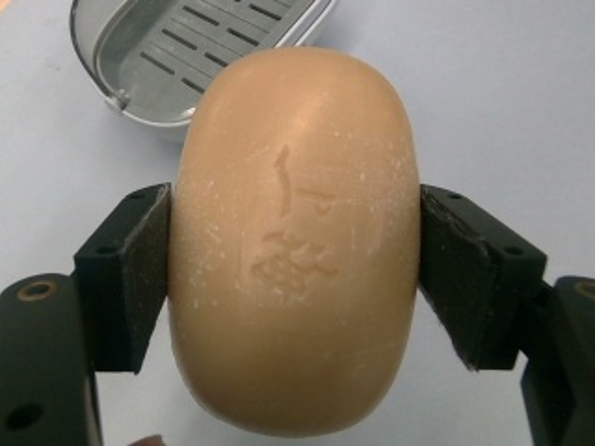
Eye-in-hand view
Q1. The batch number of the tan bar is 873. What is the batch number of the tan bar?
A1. The batch number of the tan bar is 873.

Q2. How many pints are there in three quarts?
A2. There are six pints in three quarts.

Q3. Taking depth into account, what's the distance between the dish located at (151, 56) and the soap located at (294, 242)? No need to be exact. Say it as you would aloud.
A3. Six inches.

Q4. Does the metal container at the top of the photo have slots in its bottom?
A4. Yes, it does.

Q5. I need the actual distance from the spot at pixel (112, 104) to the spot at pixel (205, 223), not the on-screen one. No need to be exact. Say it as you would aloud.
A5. Five inches.

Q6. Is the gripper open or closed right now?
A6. The gripper is partly open, with its jaws closed around the tan bar.

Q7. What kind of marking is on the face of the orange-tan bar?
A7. Embossed or engraved characters

